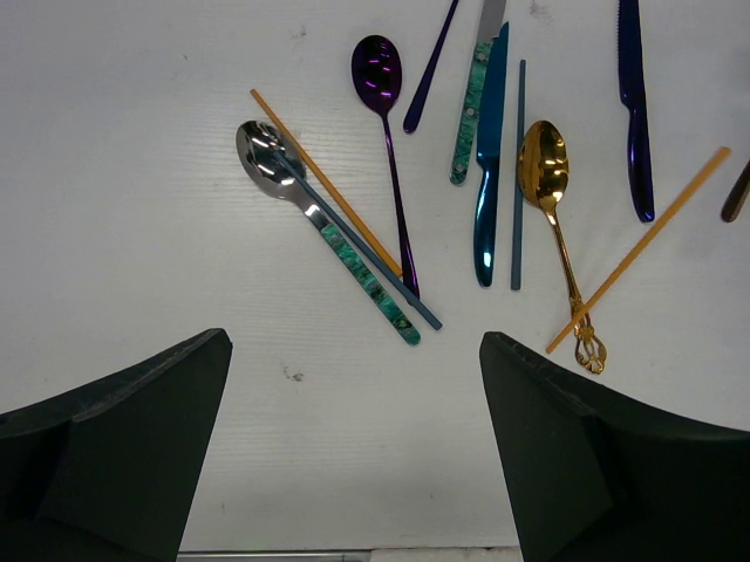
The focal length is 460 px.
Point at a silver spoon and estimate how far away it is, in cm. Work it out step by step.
Pixel: (259, 141)
Edge pixels: (240, 126), (420, 335)
Size in pixels = sqrt((420 - 240)^2 + (335 - 126)^2) = 276 px
Actual size: about 20.5 cm
Distance = focal length * actual size / size in pixels = 460 * 20.5 / 276 = 34.2 cm
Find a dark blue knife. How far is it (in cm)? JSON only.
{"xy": [628, 20], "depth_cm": 37.0}
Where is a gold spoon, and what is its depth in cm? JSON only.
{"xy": [543, 158], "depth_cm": 34.1}
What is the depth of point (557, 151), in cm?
34.0
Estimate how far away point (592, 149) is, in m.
0.369
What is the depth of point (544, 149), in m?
0.339
